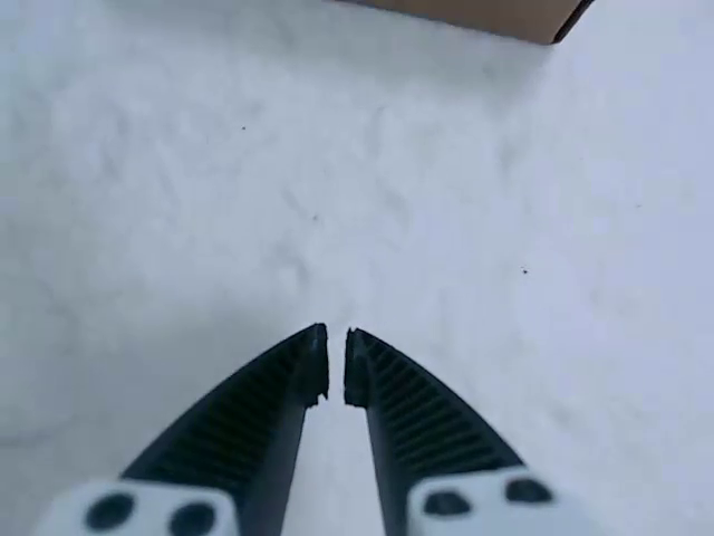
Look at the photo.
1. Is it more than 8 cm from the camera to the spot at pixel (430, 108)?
Yes
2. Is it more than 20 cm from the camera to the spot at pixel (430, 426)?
No
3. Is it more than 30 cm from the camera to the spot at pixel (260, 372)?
No
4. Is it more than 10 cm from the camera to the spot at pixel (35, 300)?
Yes
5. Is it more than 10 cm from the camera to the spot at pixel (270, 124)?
Yes
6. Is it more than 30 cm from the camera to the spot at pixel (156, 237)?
No
